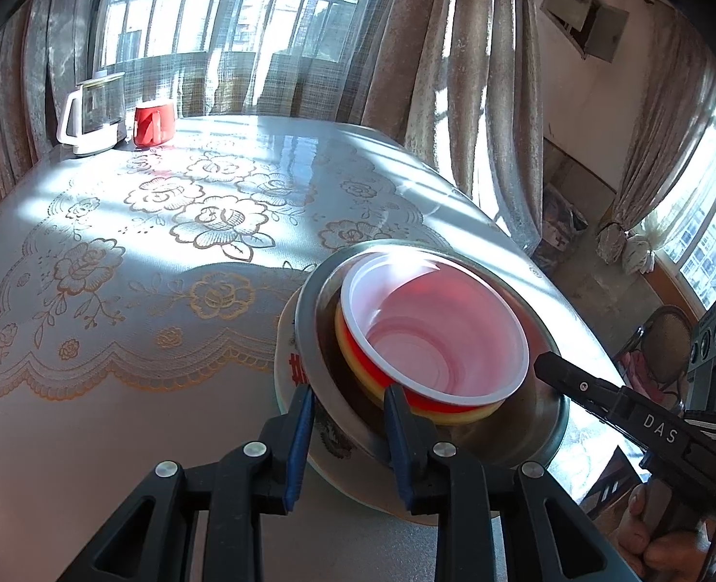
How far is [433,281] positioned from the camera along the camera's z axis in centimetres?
20.0

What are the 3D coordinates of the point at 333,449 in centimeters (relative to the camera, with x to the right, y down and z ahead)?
(-1.1, 6.9, 11.6)

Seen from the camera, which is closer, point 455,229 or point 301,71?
point 455,229

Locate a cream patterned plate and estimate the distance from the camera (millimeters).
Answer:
[287, 364], 145 millimeters

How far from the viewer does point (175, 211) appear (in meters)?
0.293

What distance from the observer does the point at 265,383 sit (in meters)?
0.185

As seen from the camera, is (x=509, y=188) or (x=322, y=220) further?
(x=509, y=188)

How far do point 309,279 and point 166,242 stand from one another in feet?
0.644

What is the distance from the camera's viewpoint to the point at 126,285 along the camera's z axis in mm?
203

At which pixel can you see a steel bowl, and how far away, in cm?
(534, 422), 14.1 cm

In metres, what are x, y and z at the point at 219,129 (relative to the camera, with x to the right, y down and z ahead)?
(-0.301, -0.366, 0.540)

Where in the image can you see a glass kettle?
(92,115)

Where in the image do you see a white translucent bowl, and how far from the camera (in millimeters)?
[437,335], 200 millimeters

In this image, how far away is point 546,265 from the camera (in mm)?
1786

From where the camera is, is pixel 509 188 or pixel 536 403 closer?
pixel 536 403

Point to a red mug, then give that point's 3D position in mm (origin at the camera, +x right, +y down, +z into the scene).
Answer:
[154,122], at (-363, -319, 383)

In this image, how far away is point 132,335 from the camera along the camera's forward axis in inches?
6.84

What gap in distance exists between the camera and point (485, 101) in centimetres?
80.6

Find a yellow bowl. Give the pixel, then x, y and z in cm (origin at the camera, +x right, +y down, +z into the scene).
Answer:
(447,414), at (4.1, 5.6, 12.3)

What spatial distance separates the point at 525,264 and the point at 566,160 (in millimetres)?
1887

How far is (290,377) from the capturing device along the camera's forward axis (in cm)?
14.1

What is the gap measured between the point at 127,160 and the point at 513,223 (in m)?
1.435

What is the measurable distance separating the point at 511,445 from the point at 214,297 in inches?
9.39
